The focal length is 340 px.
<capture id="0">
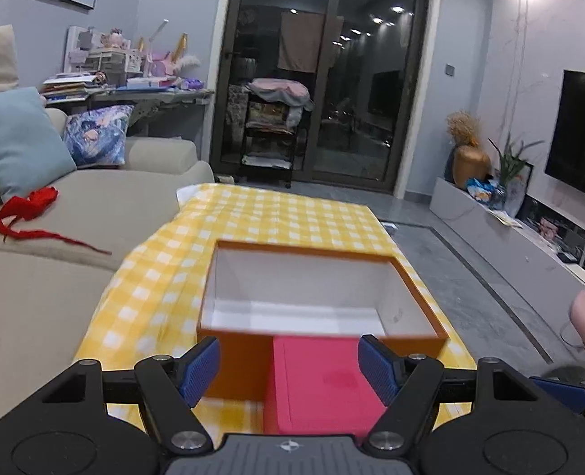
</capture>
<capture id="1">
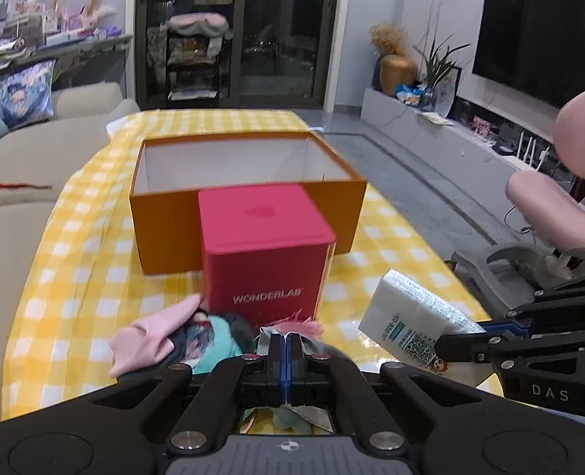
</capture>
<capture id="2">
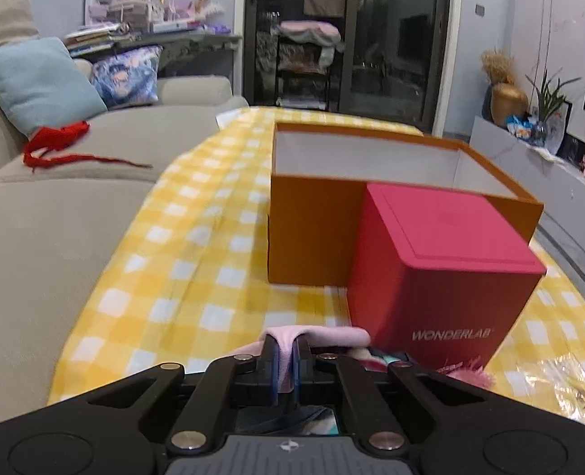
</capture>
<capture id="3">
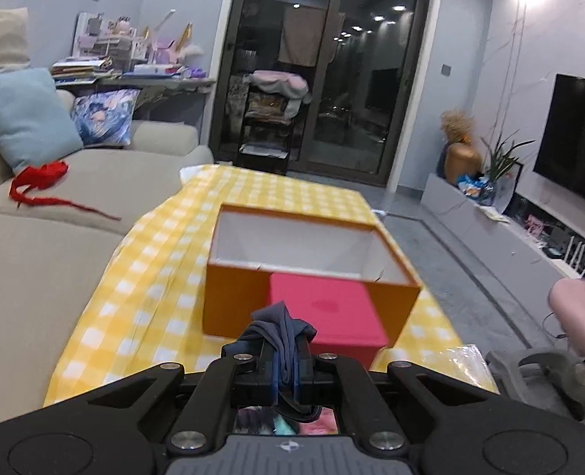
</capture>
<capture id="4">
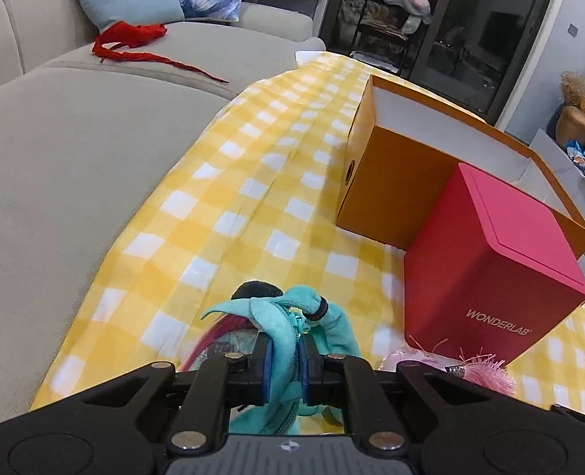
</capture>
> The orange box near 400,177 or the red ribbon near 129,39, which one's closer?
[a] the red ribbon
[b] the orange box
b
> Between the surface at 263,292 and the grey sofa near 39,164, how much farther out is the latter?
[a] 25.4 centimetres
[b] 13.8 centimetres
b
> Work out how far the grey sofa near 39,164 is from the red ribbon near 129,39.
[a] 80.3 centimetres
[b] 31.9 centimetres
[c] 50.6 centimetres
c
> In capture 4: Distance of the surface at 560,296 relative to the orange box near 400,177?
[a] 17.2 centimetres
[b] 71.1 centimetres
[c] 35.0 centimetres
a
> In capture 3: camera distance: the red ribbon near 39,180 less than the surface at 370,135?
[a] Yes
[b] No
a
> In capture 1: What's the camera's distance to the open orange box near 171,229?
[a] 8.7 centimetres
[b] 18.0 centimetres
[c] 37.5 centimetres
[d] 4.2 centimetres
c
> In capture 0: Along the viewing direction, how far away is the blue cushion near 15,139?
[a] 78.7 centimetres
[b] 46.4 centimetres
a
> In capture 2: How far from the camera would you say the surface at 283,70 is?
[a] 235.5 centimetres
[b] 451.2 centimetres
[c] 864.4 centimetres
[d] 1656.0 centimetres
a
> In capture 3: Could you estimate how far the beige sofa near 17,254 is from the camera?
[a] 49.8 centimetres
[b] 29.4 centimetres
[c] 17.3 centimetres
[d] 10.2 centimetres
a
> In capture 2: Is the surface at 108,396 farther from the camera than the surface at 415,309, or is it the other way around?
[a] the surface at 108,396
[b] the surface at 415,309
b
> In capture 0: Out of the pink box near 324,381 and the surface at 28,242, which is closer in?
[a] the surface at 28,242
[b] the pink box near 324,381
b
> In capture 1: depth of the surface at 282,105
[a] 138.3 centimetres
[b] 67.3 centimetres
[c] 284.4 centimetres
c
